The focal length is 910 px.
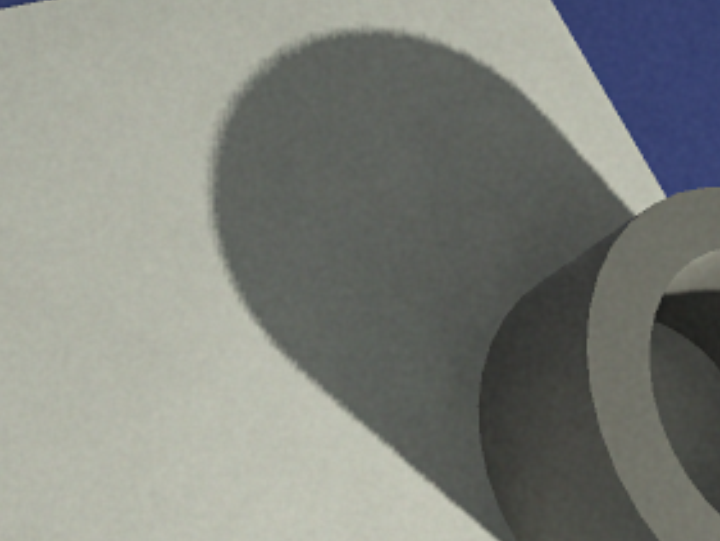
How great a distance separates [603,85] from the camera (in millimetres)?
306

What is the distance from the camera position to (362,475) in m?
0.220

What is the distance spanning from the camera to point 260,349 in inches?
8.77

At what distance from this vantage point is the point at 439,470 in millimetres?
228

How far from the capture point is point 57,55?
23.4 centimetres

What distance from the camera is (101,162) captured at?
0.227 meters

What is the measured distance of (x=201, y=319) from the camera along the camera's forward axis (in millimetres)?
220

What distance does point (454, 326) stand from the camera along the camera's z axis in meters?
0.247
